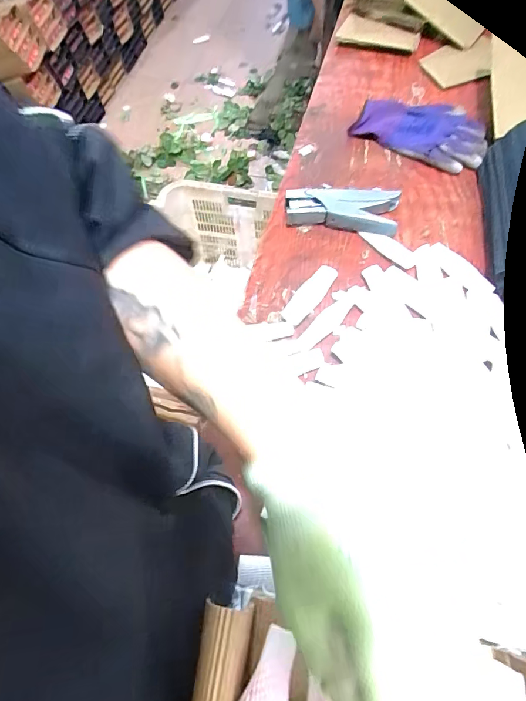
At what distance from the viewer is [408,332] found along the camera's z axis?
0.469m

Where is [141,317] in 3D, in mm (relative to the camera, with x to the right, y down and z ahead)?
(-66, -18, 226)

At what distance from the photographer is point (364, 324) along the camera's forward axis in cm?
47.1

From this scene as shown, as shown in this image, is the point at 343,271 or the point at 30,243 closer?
the point at 30,243

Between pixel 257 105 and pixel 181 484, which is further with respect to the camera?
pixel 257 105

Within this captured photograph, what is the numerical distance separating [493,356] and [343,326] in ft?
0.530

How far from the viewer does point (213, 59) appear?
7.833 feet

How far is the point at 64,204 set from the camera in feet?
0.641

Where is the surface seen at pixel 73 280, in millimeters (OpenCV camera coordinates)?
(-90, -33, 196)

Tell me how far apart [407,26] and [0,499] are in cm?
96.1

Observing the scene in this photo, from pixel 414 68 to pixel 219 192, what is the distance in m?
0.695

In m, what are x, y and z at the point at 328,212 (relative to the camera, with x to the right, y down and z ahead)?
(0.087, -0.183, 0.551)

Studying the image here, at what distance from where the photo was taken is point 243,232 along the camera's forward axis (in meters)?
1.428

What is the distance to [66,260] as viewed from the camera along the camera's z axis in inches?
7.65

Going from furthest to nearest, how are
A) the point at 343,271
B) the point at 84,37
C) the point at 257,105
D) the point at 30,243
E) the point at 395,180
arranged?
the point at 257,105, the point at 84,37, the point at 395,180, the point at 343,271, the point at 30,243

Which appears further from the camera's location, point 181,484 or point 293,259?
point 293,259

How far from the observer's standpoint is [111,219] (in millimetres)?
231

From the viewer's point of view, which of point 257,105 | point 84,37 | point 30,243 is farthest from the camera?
point 257,105

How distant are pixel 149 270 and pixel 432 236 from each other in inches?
16.43

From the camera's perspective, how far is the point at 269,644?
227mm

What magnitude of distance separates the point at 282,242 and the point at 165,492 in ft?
1.282

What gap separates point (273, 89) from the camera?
199.9 cm

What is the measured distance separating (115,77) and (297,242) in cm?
234.4
